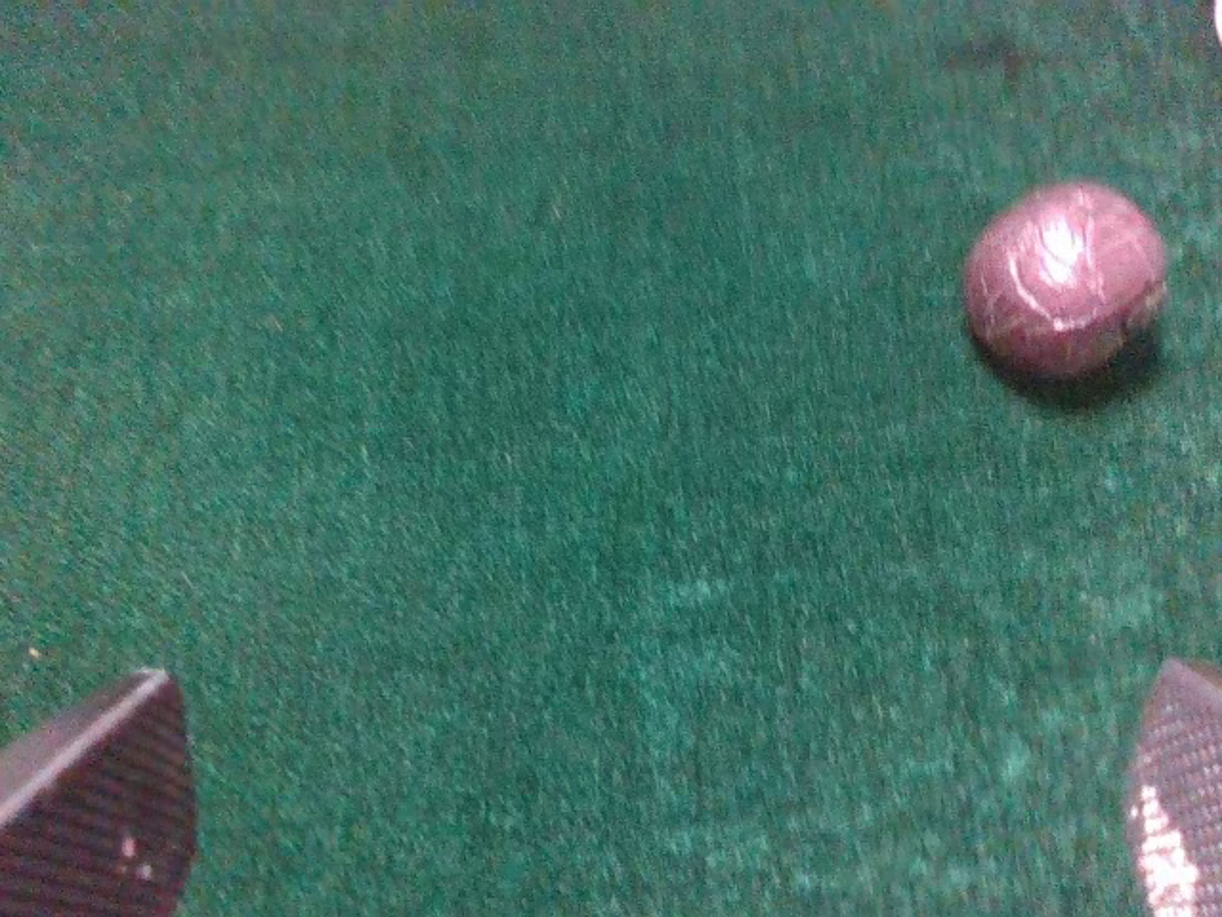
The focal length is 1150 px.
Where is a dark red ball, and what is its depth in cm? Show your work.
Pixel: (1064, 279)
Edges: (1004, 211), (1122, 347)
Apparent size = sqrt((1122 - 1004)**2 + (347 - 211)**2) = 180 px
True size ~ 5.6 cm
Depth = focal length * true size / apparent size = 1150 * 5.6 / 180 = 35.8 cm
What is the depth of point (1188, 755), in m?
0.100
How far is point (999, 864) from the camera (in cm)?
33.3
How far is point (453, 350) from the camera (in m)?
0.389
